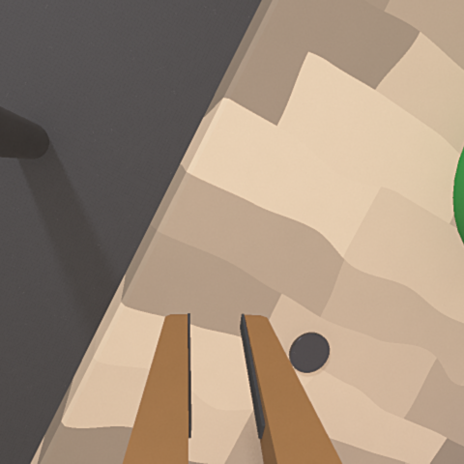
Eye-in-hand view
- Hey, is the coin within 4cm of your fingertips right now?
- no
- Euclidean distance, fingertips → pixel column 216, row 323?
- approx. 5.7cm
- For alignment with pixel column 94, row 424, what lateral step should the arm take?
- left 5.0cm
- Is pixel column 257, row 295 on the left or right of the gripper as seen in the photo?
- right
